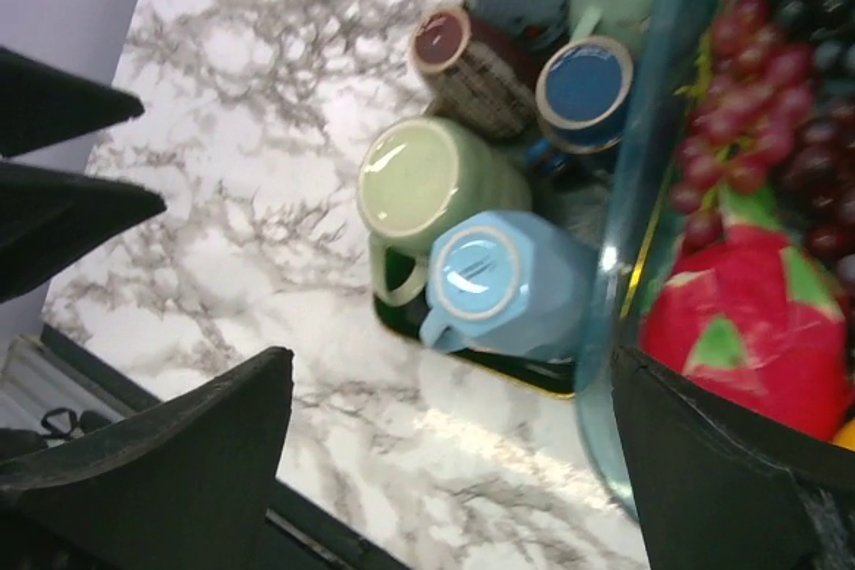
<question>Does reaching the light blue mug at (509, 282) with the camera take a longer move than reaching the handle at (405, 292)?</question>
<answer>no</answer>
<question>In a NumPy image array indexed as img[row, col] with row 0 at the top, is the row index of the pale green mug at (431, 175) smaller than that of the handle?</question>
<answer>yes</answer>
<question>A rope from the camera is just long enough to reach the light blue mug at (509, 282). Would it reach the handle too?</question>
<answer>no</answer>
